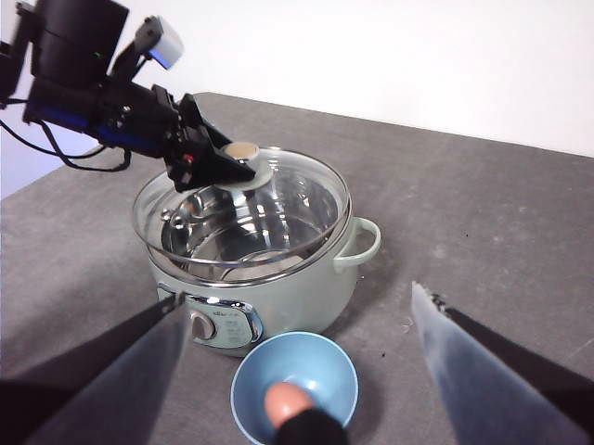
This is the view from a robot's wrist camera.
> Along the camera's depth axis, how much farther is the surface at (455, 60) than the surface at (133, 348) (inches)? Answer in a sentence.
From the viewpoint, the surface at (455, 60) is farther than the surface at (133, 348) by approximately 26 inches.
> What distance is the beige egg near (287, 400) from the camera at (inches)? Answer in a sentence.
The beige egg near (287, 400) sits 16 inches from the camera.
> Of the plate near (248, 386) and the surface at (102, 184), which lies nearer to the camera? Answer in a sentence.
Of the plate near (248, 386) and the surface at (102, 184), the camera is closer to the plate near (248, 386).
> Hey, which is nearer the camera, the surface at (172, 414) or the surface at (122, 345)? Answer in a sentence.
The surface at (172, 414) and the surface at (122, 345) differ in depth, and the closer of them is the surface at (122, 345).
